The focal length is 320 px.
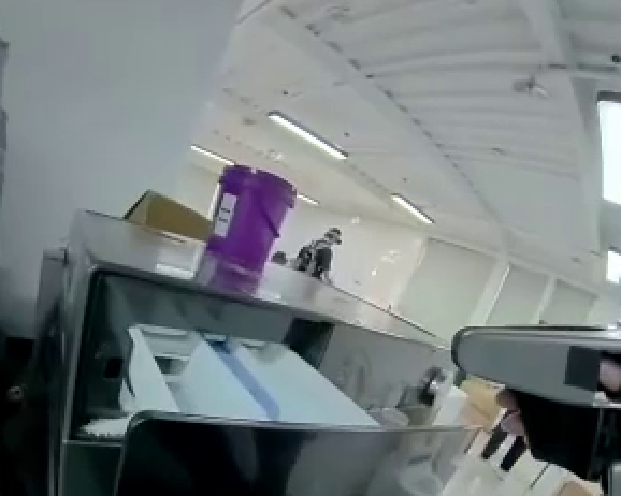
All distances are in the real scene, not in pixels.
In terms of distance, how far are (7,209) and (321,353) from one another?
1.56m

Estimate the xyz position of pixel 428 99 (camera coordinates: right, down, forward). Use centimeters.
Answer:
(107.4, -135.0, 300.9)

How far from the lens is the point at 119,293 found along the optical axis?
0.19m

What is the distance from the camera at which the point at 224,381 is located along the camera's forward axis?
0.20 metres

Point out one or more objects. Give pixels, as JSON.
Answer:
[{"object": "drawer", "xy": [235, 383]}]

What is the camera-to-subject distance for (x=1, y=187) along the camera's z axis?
877mm

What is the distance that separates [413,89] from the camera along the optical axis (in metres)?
2.94

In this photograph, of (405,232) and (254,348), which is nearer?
(254,348)

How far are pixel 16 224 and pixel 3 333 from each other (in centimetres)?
56.5

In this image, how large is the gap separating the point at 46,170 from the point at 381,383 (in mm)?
1551

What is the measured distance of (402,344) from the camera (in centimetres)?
38.3

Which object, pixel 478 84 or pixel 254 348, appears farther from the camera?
pixel 478 84

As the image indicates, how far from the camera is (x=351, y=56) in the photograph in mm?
2792

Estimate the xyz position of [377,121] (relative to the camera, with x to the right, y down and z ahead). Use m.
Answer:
(0.719, -1.348, 3.602)

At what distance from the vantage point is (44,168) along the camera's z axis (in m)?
1.16

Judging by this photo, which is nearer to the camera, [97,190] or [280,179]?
[280,179]

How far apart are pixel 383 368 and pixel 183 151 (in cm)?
157.1

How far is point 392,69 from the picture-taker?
2.77 metres
